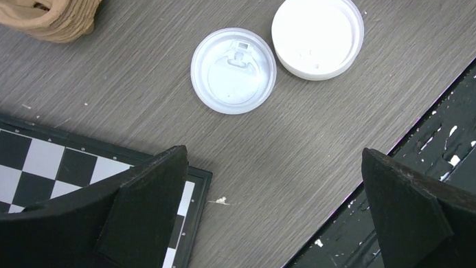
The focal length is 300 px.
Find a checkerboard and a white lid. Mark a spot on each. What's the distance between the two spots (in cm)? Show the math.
Checkerboard: at (39, 170), depth ≈ 30.8 cm
White lid: at (233, 70), depth ≈ 32.9 cm
Gap in the image plane ≈ 22.8 cm
Depth gap = 32.9 − 30.8 = 2.1 cm
Total distance = √(gap in the image plane² + depth gap²) = √(22.8² + 2.1²) = 22.9 cm
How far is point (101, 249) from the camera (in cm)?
7.7
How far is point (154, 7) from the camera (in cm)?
34.0
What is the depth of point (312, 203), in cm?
33.0
